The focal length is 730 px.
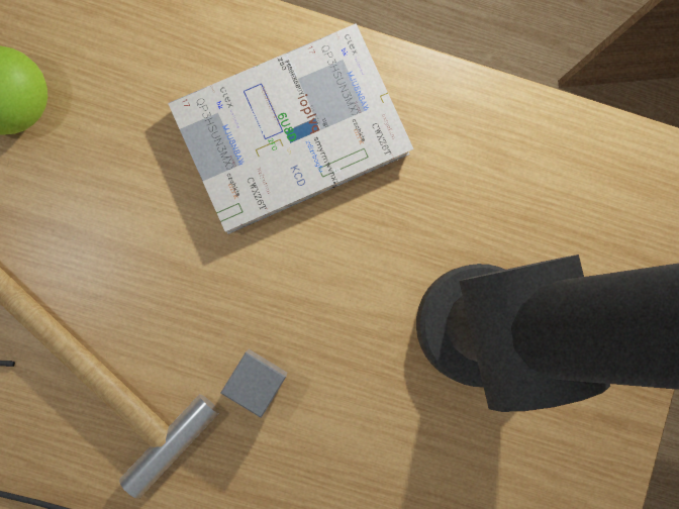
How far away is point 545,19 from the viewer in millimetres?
1409

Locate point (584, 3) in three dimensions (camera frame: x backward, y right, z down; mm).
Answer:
(-1415, 478, -490)

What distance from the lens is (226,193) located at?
2.327 ft

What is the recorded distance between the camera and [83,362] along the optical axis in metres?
0.69

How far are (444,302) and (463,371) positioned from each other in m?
0.07

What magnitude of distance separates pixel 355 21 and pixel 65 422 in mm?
961

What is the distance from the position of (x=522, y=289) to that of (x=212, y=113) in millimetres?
365

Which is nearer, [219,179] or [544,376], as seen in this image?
[544,376]

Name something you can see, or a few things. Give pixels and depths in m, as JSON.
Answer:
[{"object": "hammer", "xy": [88, 370], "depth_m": 0.693}, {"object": "block", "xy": [254, 383], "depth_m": 0.680}, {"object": "book", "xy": [291, 128], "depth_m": 0.717}]

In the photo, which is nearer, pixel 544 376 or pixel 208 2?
pixel 544 376

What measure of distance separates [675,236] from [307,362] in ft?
1.32

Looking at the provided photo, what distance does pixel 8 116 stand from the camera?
2.199 ft

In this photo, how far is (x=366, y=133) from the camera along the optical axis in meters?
0.72

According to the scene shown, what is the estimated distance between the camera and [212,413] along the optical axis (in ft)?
2.29

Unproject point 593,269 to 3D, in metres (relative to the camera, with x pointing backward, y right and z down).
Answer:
(-0.749, 0.263, 0.015)

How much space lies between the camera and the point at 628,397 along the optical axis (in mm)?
742

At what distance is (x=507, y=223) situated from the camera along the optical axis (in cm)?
74.8
